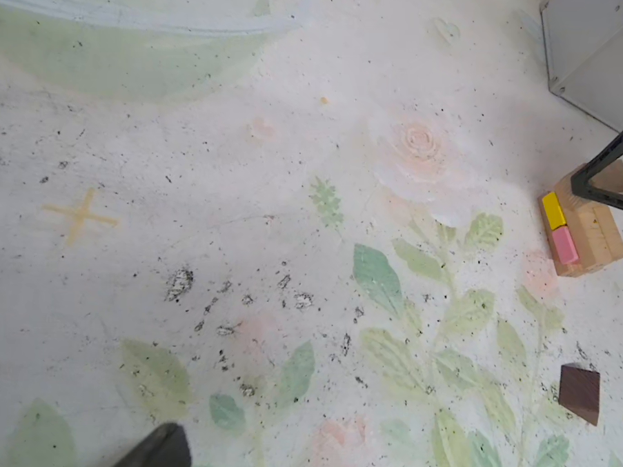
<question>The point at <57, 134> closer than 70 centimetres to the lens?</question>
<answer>yes</answer>
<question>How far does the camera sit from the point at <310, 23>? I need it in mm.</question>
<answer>I'd say 392 millimetres.</answer>
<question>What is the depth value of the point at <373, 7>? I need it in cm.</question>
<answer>Roughly 43.0 centimetres.</answer>
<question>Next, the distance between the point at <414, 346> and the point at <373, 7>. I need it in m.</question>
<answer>0.298 metres</answer>
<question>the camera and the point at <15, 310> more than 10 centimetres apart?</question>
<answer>yes</answer>
